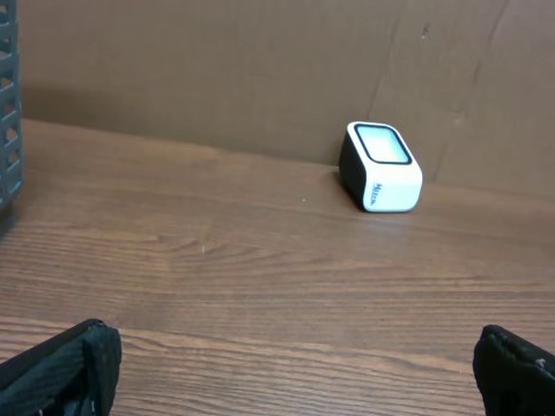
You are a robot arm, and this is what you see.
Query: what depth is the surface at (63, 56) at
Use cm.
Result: 56.8
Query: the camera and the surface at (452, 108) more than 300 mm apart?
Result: yes
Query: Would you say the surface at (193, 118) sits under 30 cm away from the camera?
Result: no
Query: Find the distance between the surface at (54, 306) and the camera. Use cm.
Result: 30.0
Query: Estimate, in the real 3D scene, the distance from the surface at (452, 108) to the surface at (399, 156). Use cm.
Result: 15.6
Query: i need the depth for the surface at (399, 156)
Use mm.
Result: 516
